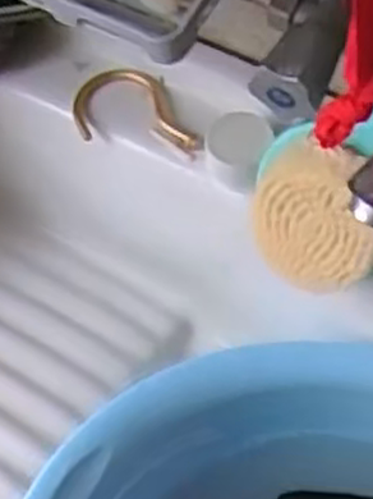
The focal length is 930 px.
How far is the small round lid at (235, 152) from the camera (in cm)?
53.4
